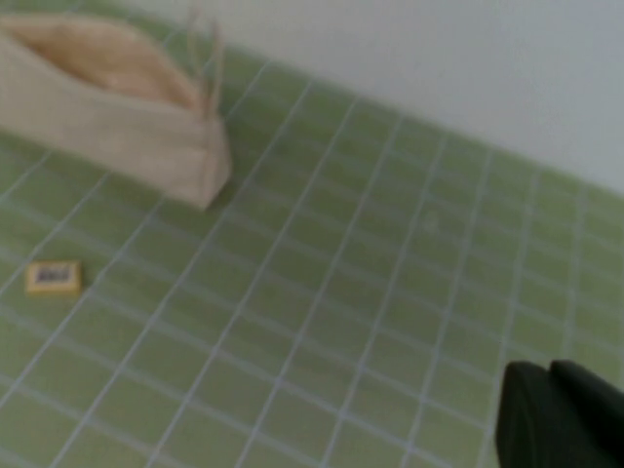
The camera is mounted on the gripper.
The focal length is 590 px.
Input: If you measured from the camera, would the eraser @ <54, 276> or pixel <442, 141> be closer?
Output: eraser @ <54, 276>
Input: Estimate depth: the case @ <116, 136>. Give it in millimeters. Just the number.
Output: 428
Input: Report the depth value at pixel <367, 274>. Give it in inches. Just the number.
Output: 19.0
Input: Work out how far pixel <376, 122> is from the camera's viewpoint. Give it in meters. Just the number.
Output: 0.595
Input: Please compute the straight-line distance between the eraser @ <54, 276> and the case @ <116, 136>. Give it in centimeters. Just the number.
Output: 10.8
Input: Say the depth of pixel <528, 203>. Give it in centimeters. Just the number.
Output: 57.6
